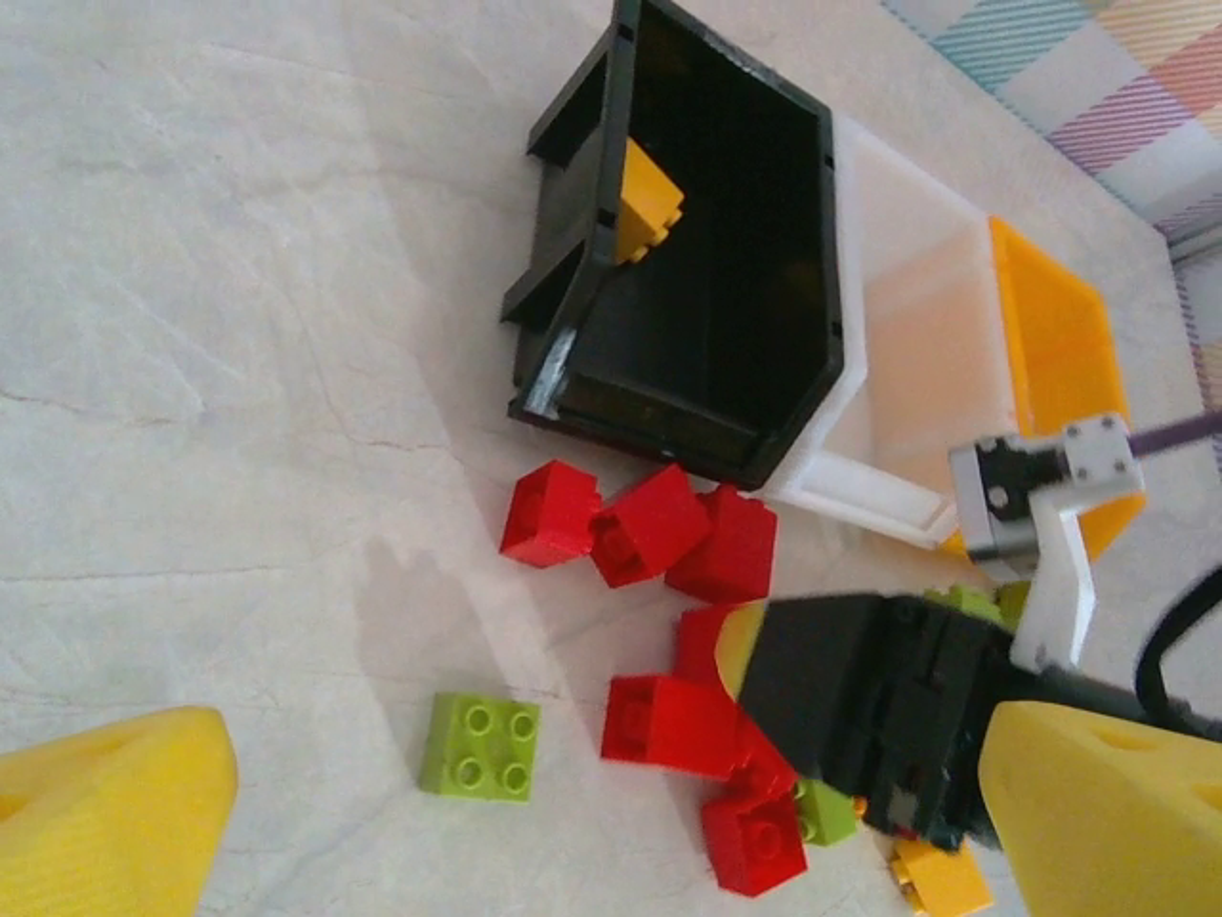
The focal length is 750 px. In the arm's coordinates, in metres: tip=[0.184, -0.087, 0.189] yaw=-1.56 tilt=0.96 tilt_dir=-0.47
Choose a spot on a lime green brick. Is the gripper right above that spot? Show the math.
Lime green brick: at (482, 736)
Spot straight below the gripper: (292, 742)
Offset right in the picture ≈ 0.054 m
Offset up in the picture ≈ 0.002 m
Picture right, in the arm's axes = (cos(yaw), sin(yaw)) = (cos(-1.56), sin(-1.56)) = (0.011, -1.000)
Picture up, in the arm's axes = (-sin(yaw), cos(yaw)) = (1.000, 0.011)
Move = offset right * picture right + offset up * picture up = 0.054 * (0.011, -1.000) + 0.002 * (1.000, 0.011) = (0.003, -0.054) m
Target = tip + move = (0.184, -0.087) + (0.003, -0.054) = (0.187, -0.141) m
Distance to move = sqrt(0.003^2 + (-0.054)^2) = 0.054 m
Lined up (within 0.02 m)? 0.054 >= 0.02, so no
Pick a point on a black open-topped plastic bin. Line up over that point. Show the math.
Black open-topped plastic bin: at (697, 354)
Spot straight below the gripper: (292, 742)
Offset right in the picture ≈ 0.164 m
Offset up in the picture ≈ 0.177 m
Picture right, in the arm's axes = (cos(yaw), sin(yaw)) = (cos(-1.56), sin(-1.56)) = (0.011, -1.000)
Picture up, in the arm's axes = (-sin(yaw), cos(yaw)) = (1.000, 0.011)
Move = offset right * picture right + offset up * picture up = 0.164 * (0.011, -1.000) + 0.177 * (1.000, 0.011) = (0.179, -0.162) m
Target = tip + move = (0.184, -0.087) + (0.179, -0.162) = (0.363, -0.249) m
Distance to move = sqrt(0.179^2 + (-0.162)^2) = 0.241 m
Lined up already (within 0.02 m)? 0.241 >= 0.02, so no
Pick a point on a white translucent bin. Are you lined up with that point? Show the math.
White translucent bin: at (923, 386)
Spot straight below the gripper: (292, 742)
Offset right in the picture ≈ 0.292 m
Offset up in the picture ≈ 0.178 m
Picture right, in the arm's axes = (cos(yaw), sin(yaw)) = (cos(-1.56), sin(-1.56)) = (0.011, -1.000)
Picture up, in the arm's axes = (-sin(yaw), cos(yaw)) = (1.000, 0.011)
Move = offset right * picture right + offset up * picture up = 0.292 * (0.011, -1.000) + 0.178 * (1.000, 0.011) = (0.181, -0.290) m
Target = tip + move = (0.184, -0.087) + (0.181, -0.290) = (0.365, -0.377) m
Distance to move = sqrt(0.181^2 + (-0.290)^2) = 0.342 m
Lined up (within 0.02 m)? 0.342 >= 0.02, so no
